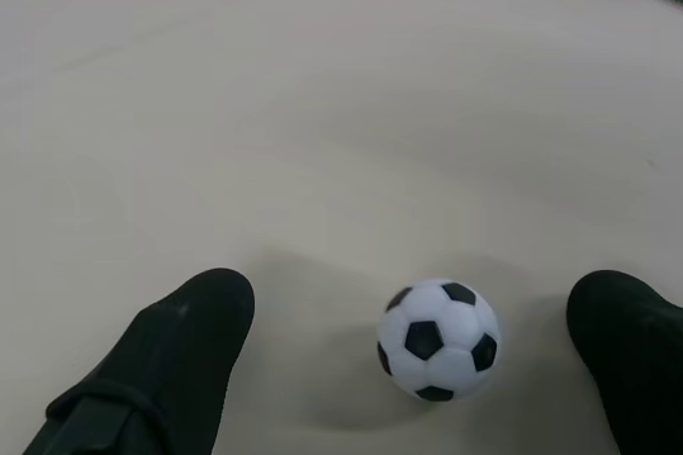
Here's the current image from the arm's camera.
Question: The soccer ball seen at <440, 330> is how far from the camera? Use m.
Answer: 0.082

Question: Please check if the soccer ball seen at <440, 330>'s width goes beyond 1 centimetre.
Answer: Yes

